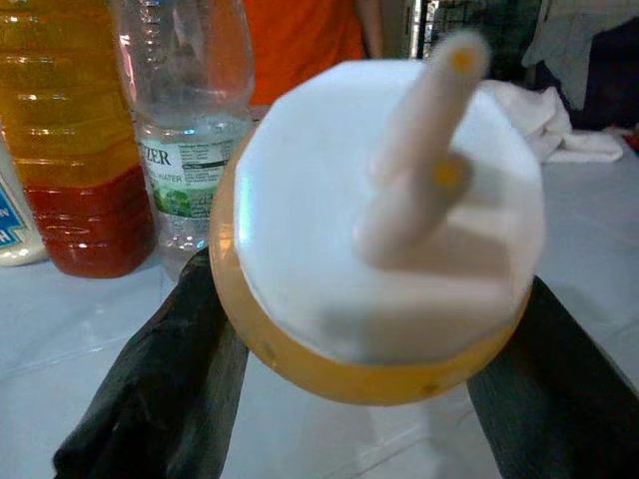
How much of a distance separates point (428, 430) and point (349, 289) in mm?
128

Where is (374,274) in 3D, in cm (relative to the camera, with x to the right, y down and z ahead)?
(0.8, 0.5, 5.7)

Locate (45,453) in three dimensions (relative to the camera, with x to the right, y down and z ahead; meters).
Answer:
(-0.099, 0.079, 0.145)

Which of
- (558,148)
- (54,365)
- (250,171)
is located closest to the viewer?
(250,171)

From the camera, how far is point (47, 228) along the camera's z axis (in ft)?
0.723

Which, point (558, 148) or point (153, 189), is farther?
point (558, 148)

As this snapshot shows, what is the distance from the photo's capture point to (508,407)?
66 mm

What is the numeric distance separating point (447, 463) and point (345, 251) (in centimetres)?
12.7

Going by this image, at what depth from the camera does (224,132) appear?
17.8 cm

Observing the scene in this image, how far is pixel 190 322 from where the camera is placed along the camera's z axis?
0.198ft

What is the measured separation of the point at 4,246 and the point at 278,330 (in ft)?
0.841

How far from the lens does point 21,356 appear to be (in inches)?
7.37

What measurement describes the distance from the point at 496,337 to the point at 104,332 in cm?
19.9

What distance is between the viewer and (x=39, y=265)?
0.252 metres

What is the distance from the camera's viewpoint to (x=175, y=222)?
0.193 meters

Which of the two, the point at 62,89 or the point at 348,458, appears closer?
the point at 348,458

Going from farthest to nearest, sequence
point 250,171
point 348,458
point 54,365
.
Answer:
point 54,365, point 348,458, point 250,171

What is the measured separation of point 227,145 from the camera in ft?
0.593

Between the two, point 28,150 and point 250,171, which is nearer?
point 250,171

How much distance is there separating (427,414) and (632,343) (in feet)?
0.402

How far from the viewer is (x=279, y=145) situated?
0.202 feet

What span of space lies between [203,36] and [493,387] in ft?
0.535

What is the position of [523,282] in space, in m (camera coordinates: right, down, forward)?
(0.031, 0.007, 0.061)
